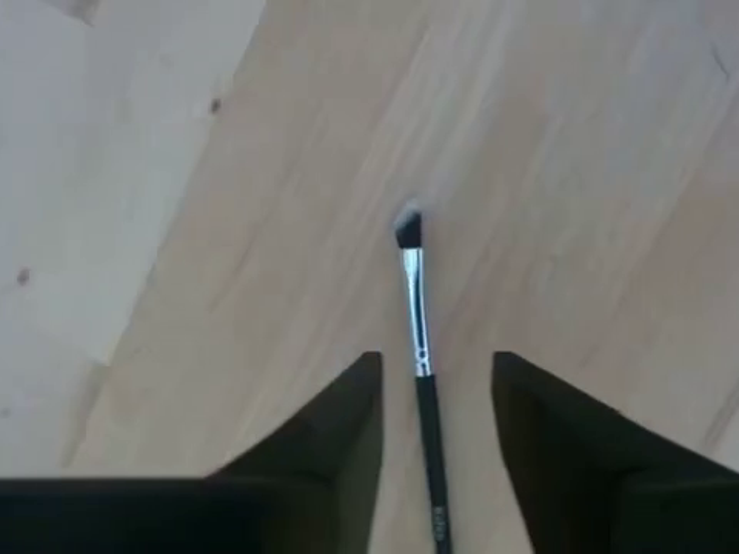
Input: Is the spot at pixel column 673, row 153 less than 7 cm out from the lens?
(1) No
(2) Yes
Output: (1)
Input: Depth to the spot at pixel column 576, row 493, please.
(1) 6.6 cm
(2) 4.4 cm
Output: (1)
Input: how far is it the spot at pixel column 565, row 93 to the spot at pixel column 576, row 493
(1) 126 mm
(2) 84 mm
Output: (1)
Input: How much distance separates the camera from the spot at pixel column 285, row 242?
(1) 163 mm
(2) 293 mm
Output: (1)
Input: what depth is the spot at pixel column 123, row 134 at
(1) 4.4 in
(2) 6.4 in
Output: (2)
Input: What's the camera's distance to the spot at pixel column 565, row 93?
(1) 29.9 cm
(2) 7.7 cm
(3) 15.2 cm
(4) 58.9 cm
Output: (3)
